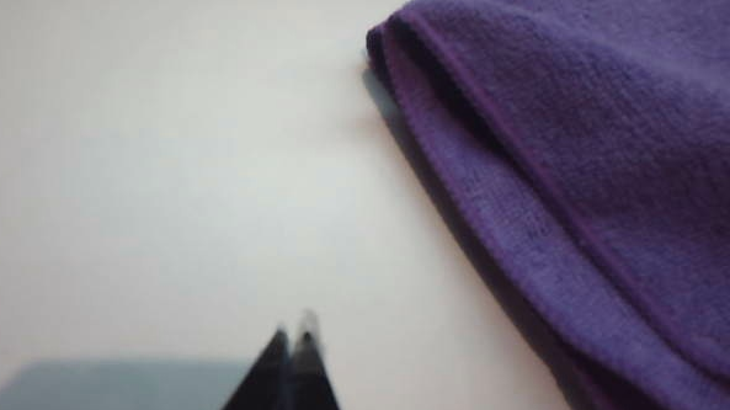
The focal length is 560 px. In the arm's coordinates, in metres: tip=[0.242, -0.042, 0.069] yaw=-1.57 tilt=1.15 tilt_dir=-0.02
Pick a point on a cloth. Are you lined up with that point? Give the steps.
Cloth: at (561, 91)
Where the gripper would land if it went straight down: (293, 408)
Error right in the picture ≈ 0.067 m
Error up in the picture ≈ 0.074 m
Picture right, in the arm's axes = (cos(yaw), sin(yaw)) = (cos(-1.57), sin(-1.57)) = (0.001, -1.000)
Picture up, in the arm's axes = (-sin(yaw), cos(yaw)) = (1.000, 0.001)
Move = error right · picture right + error up · picture up = 0.067 · (0.001, -1.000) + 0.074 · (1.000, 0.001) = (0.074, -0.067) m
Target = tip + move = (0.242, -0.042) + (0.074, -0.067) = (0.316, -0.109) m
Length of the move = √(0.074² + (-0.067)²) = 0.100 m
Lined up (within 0.02 m)? 0.100 ≥ 0.02, so no
